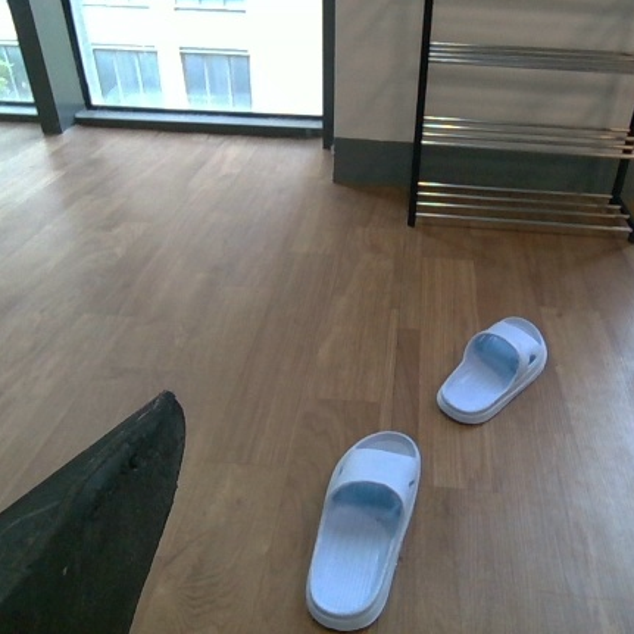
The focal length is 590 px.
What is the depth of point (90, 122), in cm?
188.5
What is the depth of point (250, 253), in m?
1.179
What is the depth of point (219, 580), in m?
0.614
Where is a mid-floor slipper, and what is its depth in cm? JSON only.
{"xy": [372, 486], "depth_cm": 64.7}
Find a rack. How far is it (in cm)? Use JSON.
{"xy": [434, 200], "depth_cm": 140.2}
